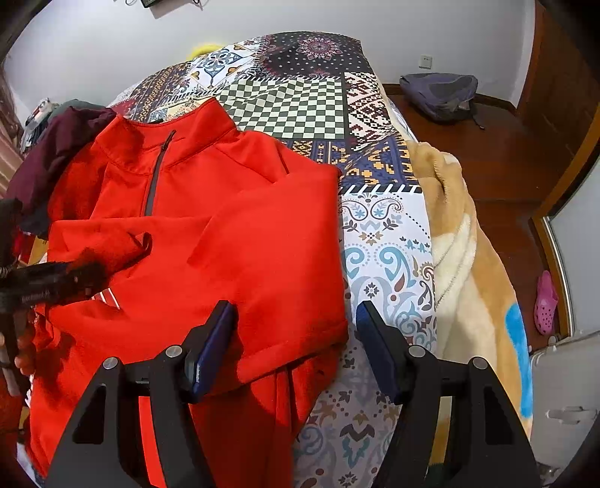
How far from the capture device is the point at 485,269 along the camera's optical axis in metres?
0.144

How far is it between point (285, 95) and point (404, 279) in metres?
0.376

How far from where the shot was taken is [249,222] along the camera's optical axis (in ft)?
0.516

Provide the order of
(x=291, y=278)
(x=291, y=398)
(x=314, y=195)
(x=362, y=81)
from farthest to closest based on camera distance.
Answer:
(x=362, y=81) > (x=314, y=195) > (x=291, y=278) > (x=291, y=398)

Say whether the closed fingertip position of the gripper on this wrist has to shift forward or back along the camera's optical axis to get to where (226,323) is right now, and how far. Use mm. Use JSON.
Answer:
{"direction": "back", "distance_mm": 29}

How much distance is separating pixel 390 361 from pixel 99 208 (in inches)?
14.65

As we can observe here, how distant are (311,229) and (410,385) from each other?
0.329 ft

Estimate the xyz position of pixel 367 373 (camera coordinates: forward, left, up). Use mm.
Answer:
(96, -36, -59)

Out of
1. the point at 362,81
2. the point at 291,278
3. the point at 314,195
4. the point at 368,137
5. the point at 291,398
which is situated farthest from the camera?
the point at 362,81

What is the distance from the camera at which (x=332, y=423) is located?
0.274 feet

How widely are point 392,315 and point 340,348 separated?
0.032 meters

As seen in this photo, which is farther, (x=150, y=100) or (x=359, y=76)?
(x=150, y=100)

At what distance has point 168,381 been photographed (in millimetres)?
57

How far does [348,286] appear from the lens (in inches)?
4.96

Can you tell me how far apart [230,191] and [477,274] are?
0.246 m

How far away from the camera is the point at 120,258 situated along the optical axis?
20.7 cm

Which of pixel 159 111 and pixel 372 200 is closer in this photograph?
pixel 372 200

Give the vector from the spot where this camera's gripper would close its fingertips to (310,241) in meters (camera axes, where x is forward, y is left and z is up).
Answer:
(0.002, -0.009, 0.041)

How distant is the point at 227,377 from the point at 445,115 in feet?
4.394

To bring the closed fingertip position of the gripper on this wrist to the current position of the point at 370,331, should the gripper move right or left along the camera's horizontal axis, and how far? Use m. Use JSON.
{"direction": "right", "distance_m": 0.032}

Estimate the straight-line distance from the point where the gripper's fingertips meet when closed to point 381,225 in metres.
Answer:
0.079

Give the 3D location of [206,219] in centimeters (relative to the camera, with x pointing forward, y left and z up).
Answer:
(21.9, 8.6, 3.0)

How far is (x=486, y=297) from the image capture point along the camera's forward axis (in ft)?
0.429

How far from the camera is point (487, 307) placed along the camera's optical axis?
12.7 cm

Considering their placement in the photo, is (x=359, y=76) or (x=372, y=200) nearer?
(x=372, y=200)

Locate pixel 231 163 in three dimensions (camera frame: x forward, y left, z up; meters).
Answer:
(0.255, 0.073, 0.102)

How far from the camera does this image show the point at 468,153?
32.62 inches
